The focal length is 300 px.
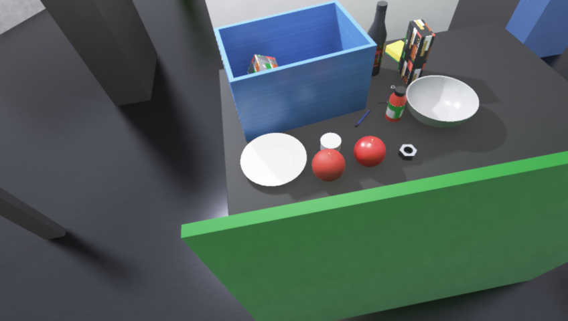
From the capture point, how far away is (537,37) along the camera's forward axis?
192.2 centimetres

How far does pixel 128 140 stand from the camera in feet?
6.267

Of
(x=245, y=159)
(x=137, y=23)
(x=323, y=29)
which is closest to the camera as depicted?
(x=245, y=159)

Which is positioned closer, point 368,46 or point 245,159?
point 368,46

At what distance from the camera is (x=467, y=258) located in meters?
0.779

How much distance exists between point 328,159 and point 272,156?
17.8 cm

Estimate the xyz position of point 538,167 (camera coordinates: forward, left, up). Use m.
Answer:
(0.436, -0.368, -0.010)

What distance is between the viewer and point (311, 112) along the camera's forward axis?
2.862 feet

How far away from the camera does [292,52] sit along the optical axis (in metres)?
0.993

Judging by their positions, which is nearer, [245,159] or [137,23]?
[245,159]

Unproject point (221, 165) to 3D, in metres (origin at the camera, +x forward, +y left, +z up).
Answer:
(1.732, 0.361, -0.029)

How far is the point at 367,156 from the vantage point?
0.752 meters

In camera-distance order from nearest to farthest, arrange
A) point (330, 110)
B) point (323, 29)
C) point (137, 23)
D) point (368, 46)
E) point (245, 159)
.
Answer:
1. point (368, 46)
2. point (245, 159)
3. point (330, 110)
4. point (323, 29)
5. point (137, 23)

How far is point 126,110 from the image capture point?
6.842ft

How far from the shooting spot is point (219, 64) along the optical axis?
232.3 centimetres

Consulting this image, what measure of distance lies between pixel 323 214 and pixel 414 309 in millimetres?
1054

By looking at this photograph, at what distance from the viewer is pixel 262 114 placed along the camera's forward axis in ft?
2.699

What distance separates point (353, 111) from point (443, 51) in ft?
1.470

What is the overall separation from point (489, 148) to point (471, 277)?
466mm

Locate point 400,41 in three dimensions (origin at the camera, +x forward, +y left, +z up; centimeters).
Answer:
(107.6, -41.8, 42.5)

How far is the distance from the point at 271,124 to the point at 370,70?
308 mm

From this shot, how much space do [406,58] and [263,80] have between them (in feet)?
1.649

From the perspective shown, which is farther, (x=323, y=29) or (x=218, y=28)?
(x=323, y=29)
